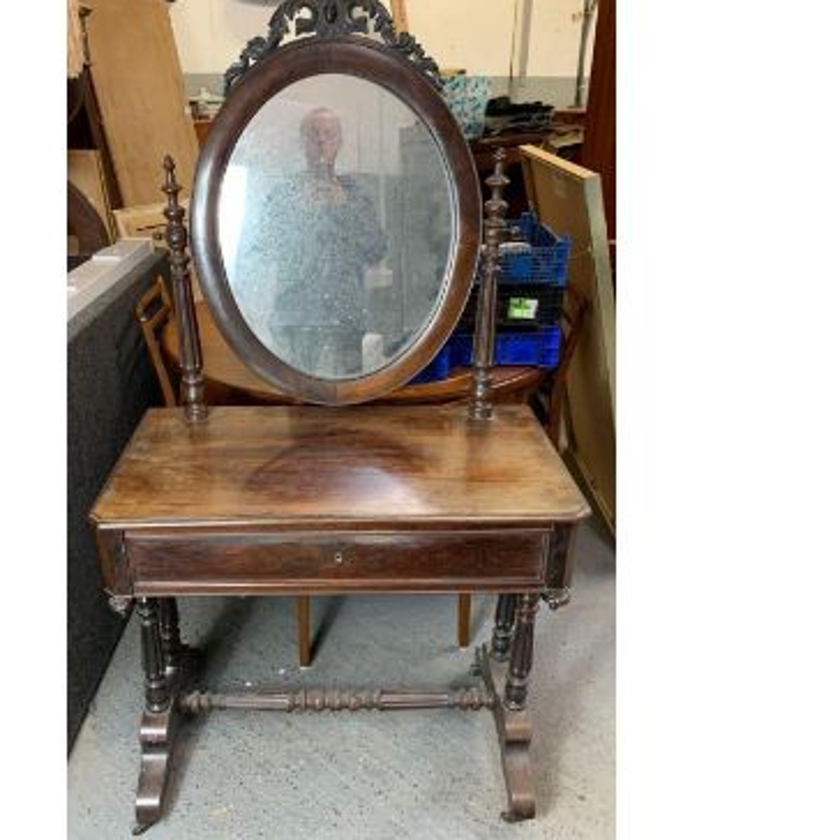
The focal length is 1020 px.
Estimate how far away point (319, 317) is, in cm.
205.8
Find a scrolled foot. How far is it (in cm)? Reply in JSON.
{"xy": [153, 767], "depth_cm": 219.1}
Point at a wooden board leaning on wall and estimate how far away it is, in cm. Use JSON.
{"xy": [596, 340], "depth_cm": 275.4}
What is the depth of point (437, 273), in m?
2.05
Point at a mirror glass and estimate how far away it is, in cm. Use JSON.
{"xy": [335, 225], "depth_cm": 202.6}
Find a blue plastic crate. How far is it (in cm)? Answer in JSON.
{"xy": [504, 351], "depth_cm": 250.5}
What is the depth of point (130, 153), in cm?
358.8
